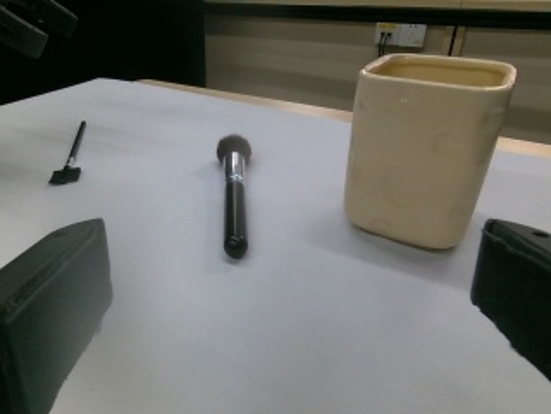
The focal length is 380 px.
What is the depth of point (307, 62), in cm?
158.4
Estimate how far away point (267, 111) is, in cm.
50.8
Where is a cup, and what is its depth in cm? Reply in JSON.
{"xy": [433, 99], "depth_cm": 19.9}
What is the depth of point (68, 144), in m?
0.423
